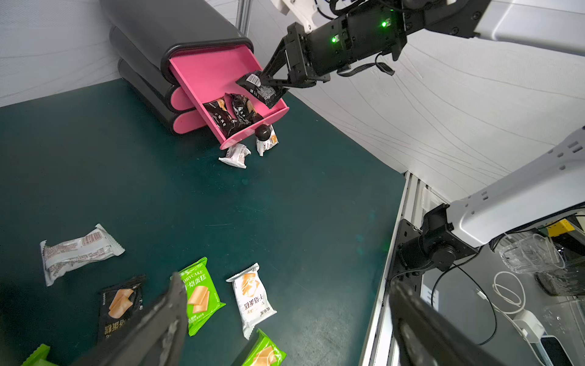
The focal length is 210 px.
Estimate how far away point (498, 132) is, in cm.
49.9
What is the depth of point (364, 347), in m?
0.33
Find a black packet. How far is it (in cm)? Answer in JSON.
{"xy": [269, 94], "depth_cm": 34.7}
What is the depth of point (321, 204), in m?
0.47
